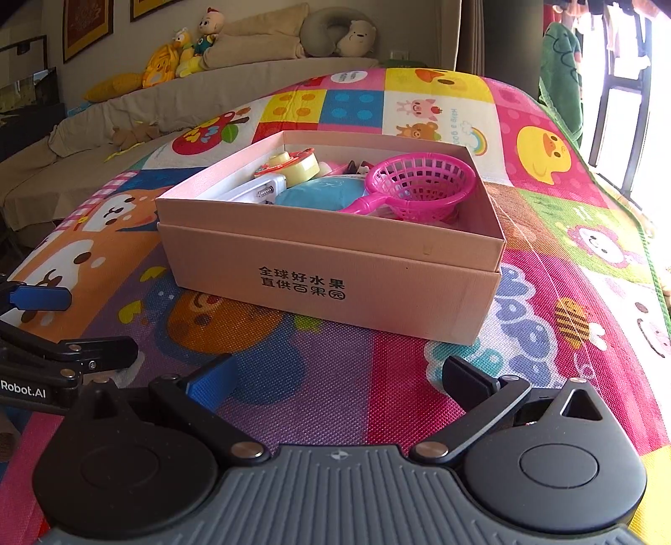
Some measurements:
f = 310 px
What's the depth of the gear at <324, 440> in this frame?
I can't see the gear here.
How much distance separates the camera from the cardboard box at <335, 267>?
15.5 centimeters
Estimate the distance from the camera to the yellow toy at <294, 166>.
24.0 centimeters
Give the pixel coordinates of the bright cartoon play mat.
<566, 234>
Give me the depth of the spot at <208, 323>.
17.8 centimeters
